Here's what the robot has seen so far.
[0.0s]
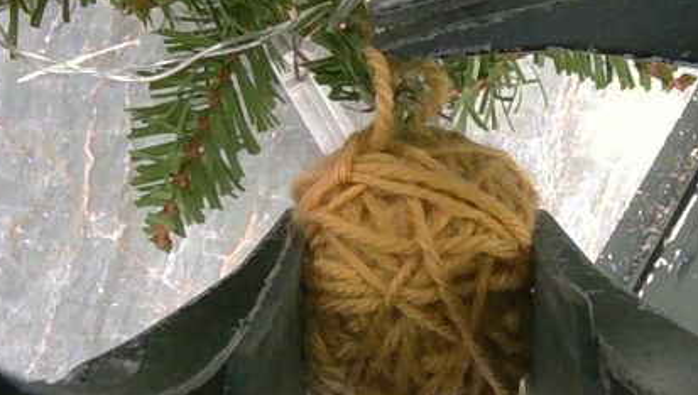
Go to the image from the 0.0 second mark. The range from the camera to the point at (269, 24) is 204 mm.
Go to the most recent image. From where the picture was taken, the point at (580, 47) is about 95 mm away.
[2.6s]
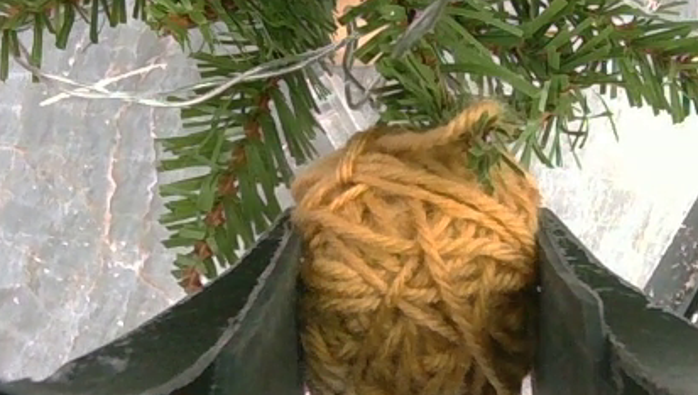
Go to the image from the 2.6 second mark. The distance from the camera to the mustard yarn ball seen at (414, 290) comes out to 120 mm.
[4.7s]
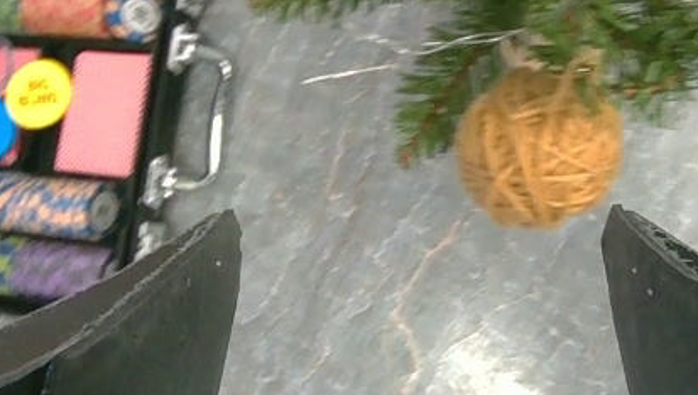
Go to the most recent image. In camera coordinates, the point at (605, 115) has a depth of 221 mm.
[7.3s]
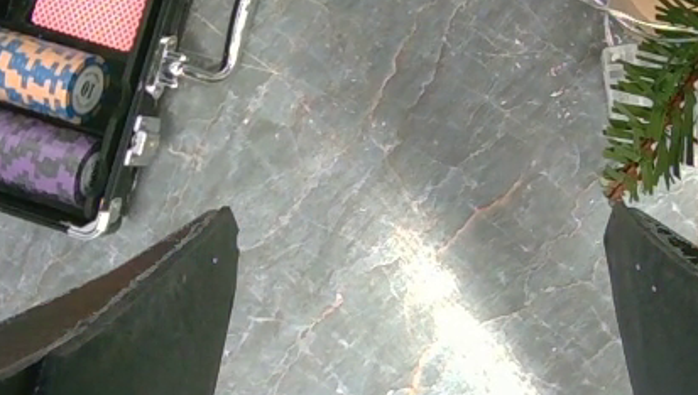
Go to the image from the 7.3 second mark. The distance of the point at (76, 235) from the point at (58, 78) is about 85 mm.
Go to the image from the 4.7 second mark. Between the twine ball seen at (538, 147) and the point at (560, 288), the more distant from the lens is the point at (560, 288).
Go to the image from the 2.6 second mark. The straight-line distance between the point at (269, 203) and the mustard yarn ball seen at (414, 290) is 75 mm.
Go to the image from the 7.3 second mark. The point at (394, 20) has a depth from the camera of 416 mm.
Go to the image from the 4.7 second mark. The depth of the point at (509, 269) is 476 mm.
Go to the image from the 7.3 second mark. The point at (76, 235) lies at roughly 417 mm from the camera.
